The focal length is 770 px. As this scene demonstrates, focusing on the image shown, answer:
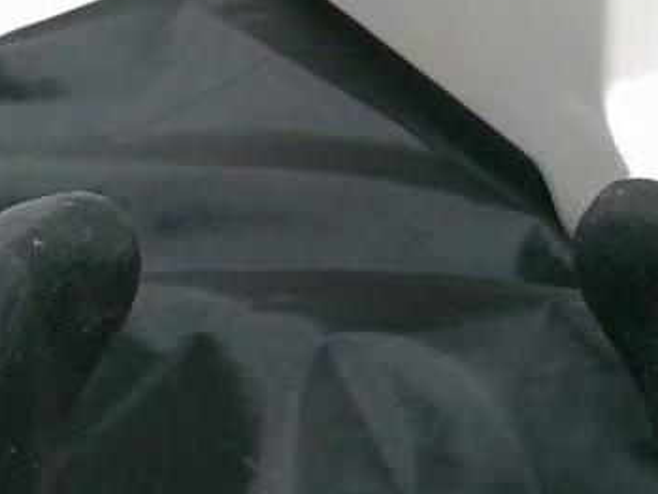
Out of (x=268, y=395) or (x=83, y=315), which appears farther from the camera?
(x=268, y=395)

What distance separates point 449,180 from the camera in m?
0.296

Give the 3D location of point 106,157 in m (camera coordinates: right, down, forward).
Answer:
(-0.111, -0.045, 0.374)

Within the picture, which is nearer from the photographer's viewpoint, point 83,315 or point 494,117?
point 83,315

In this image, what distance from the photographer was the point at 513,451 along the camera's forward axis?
194 mm

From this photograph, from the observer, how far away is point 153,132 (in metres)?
0.393

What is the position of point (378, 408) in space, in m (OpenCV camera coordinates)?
(0.012, 0.040, 0.200)

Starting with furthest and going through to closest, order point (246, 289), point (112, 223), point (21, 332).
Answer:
point (246, 289) → point (112, 223) → point (21, 332)

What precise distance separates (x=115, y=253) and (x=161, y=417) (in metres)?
0.121

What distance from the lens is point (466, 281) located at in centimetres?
23.8

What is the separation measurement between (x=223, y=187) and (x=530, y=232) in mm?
130

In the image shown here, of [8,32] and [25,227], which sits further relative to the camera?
[8,32]

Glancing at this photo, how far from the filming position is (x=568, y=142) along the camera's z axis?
0.253m

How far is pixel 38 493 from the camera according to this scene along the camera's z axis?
2.95 inches

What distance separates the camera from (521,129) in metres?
0.285

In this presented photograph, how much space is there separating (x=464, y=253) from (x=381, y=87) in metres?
0.156

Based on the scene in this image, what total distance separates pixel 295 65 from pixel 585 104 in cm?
23.3

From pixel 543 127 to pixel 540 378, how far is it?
0.100m

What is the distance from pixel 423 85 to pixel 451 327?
18.6cm

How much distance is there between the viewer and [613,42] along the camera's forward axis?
0.714 feet

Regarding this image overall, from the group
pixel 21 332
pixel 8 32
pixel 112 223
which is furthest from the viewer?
pixel 8 32

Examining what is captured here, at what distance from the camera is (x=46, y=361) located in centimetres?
7.4

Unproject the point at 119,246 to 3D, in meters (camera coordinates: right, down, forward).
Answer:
(-0.026, 0.000, 0.095)
